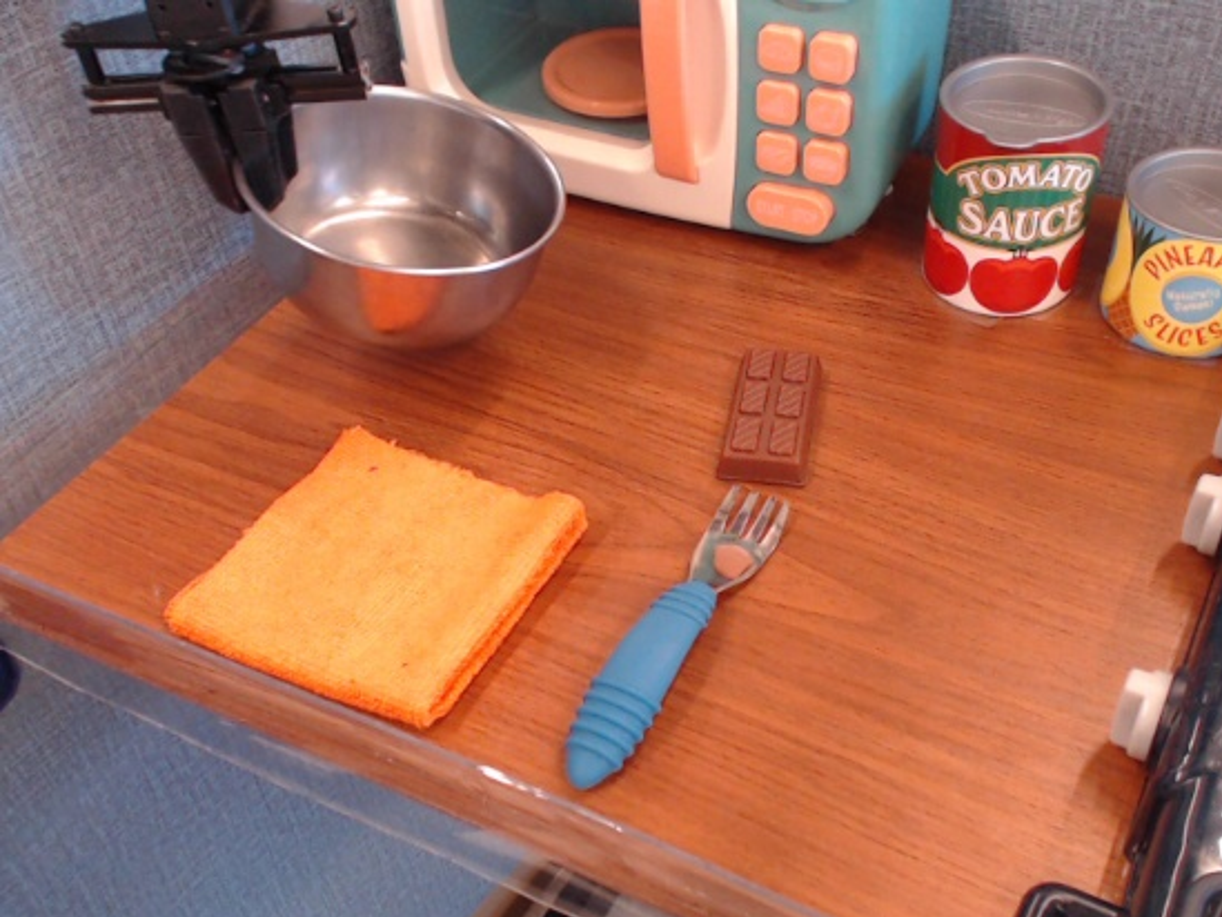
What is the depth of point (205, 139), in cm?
47.2
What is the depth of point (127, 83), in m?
0.471
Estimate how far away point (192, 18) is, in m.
0.445
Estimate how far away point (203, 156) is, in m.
0.477
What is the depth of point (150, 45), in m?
0.453
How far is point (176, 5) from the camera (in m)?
0.442
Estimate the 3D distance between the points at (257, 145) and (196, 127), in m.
0.021
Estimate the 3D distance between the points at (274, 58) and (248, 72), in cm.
1.0
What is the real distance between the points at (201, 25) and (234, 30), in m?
0.011
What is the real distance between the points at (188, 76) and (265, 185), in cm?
4.3
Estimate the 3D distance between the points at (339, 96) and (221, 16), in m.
0.044
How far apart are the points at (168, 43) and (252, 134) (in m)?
0.038
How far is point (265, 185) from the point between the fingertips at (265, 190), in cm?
1.8
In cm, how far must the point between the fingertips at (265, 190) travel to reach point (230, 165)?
1.8
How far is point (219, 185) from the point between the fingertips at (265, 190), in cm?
2.0
